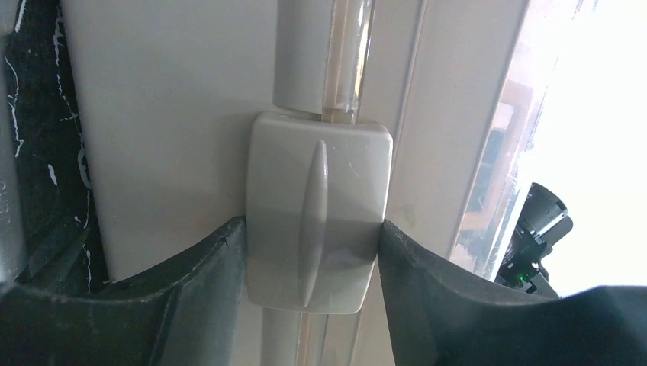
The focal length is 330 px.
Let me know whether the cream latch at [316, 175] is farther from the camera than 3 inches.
yes
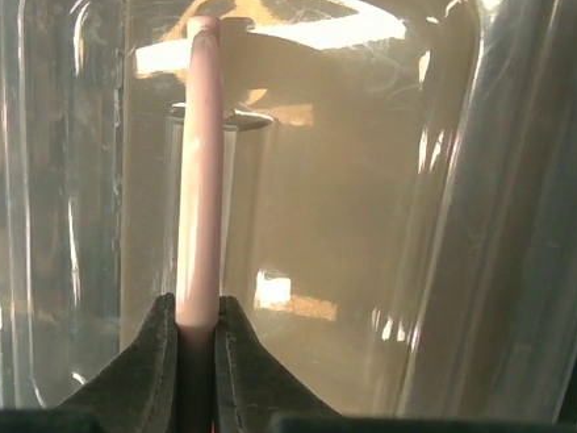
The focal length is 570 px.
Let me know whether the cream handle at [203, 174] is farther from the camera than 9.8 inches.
no
